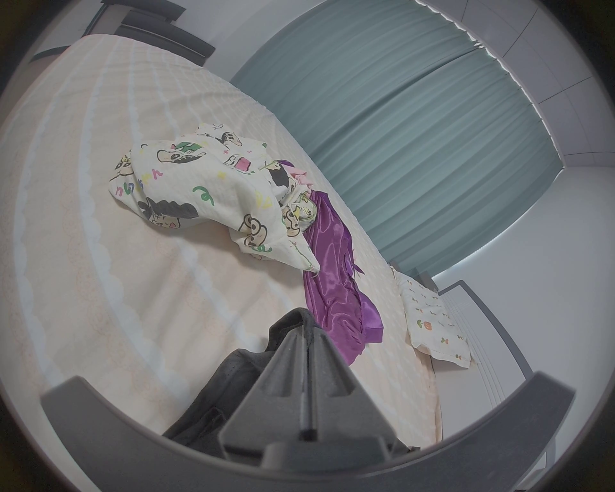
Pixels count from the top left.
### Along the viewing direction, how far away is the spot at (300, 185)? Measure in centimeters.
31.6 cm

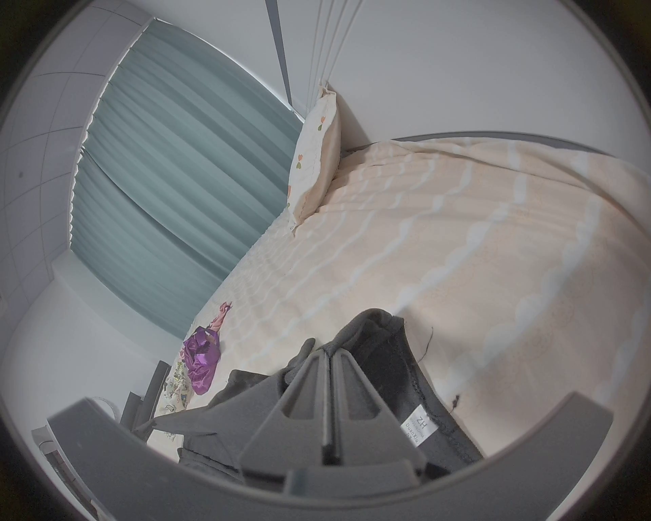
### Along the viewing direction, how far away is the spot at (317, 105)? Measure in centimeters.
41.1 cm

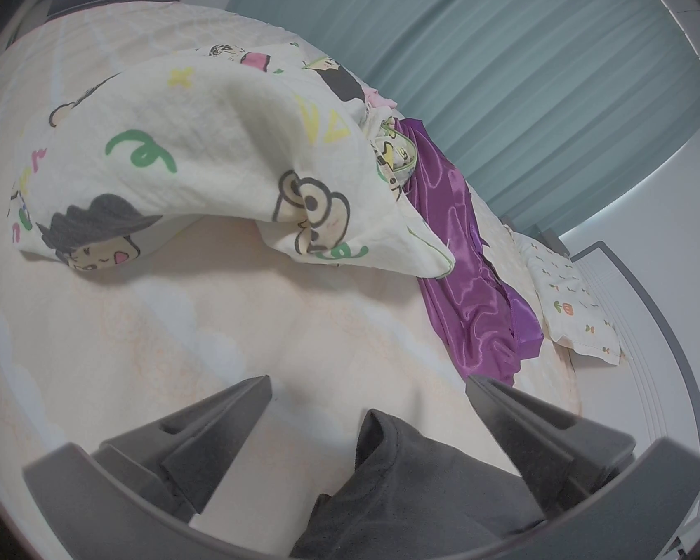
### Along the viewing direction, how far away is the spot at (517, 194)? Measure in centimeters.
108.2 cm

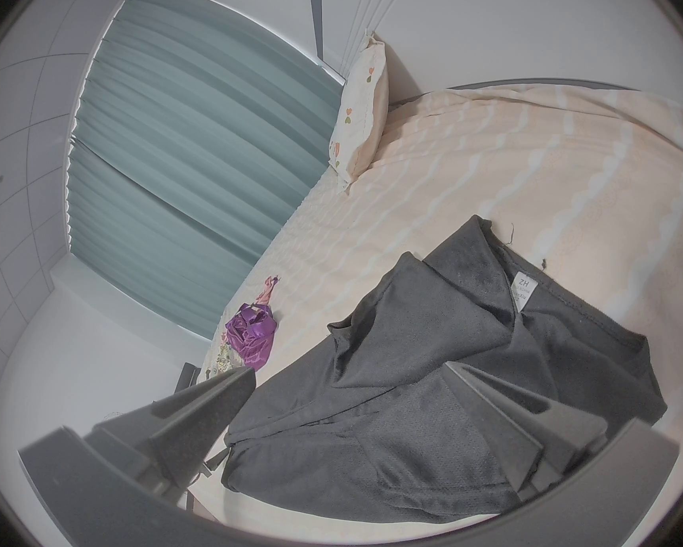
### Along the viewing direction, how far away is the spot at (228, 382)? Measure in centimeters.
7.1 cm

